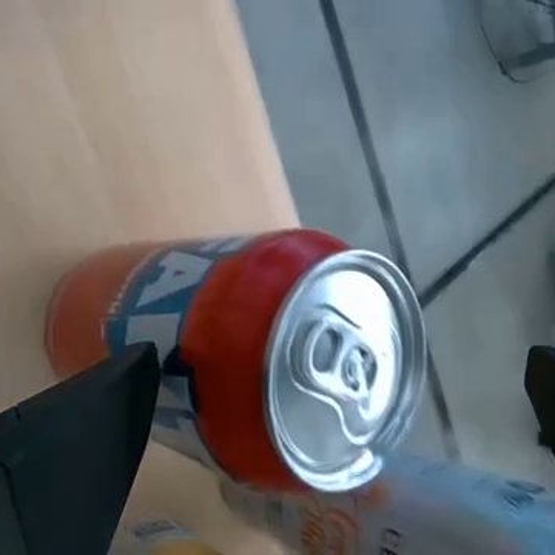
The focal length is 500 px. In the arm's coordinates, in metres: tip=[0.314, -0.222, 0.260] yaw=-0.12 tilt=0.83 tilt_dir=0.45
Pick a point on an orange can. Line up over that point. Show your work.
Orange can: at (253, 363)
Where the gripper would land: (346, 361)
Gap right in the image ≈ -0.023 m
Gap up in the image ≈ 0.001 m
Image right, in the arm's axes = (cos(yaw), sin(yaw)) = (cos(-0.12), sin(-0.12)) = (0.993, -0.120)
Image up, in the arm's axes = (-sin(yaw), cos(yaw)) = (0.120, 0.993)
Move = gap right * image right + gap up * image up = -0.023 * (0.993, -0.120) + 0.001 * (0.120, 0.993) = (-0.023, 0.004) m
Target = tip + move = (0.314, -0.222) + (-0.023, 0.004) = (0.291, -0.218) m
Distance to move = sqrt((-0.023)^2 + 0.004^2) = 0.023 m
Lined up to begin with (within 0.02 m)? 0.023 >= 0.02, so no
